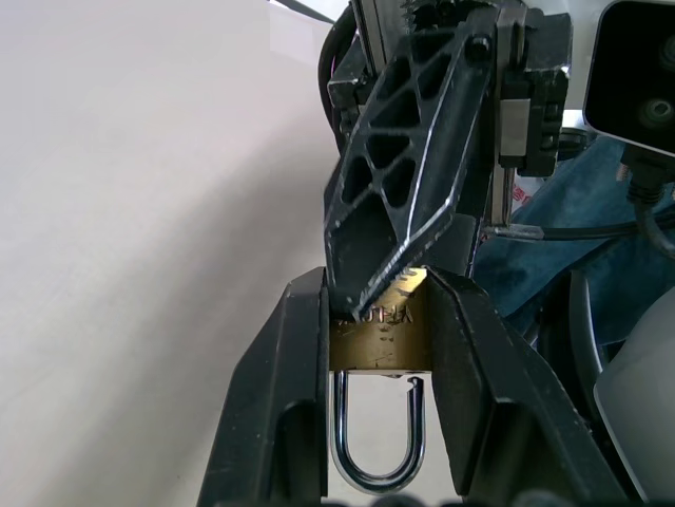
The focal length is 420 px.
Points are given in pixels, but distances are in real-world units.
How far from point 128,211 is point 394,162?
8.92 inches

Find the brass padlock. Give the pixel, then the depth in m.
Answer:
[381,343], 0.093 m

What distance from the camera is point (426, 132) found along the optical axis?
0.263ft

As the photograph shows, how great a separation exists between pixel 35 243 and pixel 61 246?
12 millimetres

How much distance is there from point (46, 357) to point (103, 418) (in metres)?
0.040

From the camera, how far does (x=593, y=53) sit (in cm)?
11.2

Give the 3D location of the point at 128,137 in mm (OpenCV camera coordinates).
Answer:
(-149, -84, 293)

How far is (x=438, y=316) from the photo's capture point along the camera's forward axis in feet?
0.295

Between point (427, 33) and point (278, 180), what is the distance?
0.246m

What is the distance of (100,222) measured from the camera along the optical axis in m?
0.244

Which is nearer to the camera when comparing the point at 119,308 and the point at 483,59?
the point at 483,59

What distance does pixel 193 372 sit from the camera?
0.216m

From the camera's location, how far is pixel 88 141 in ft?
0.908

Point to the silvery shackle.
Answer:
(379, 464)

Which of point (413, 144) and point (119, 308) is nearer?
point (413, 144)

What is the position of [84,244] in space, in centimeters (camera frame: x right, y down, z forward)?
(-14.2, -0.6, 23.2)

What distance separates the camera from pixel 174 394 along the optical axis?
205mm

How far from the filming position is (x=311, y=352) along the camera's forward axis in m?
0.071

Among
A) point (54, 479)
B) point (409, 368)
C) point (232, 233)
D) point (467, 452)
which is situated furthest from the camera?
point (232, 233)
